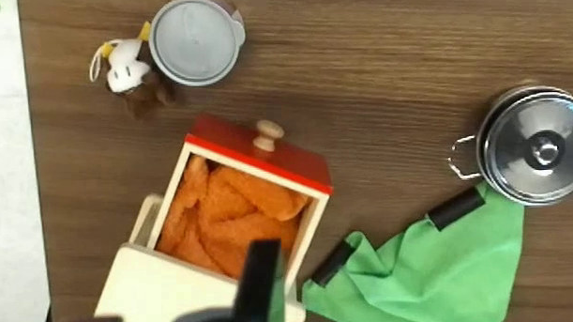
1. Should the camera swing right or left to carry the steel pot at <541, 138> away from the centre of the view?
Left
2. If each half of the frame held a separate inventory, which half's inventory, right or left, would contain the lid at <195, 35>?
Left
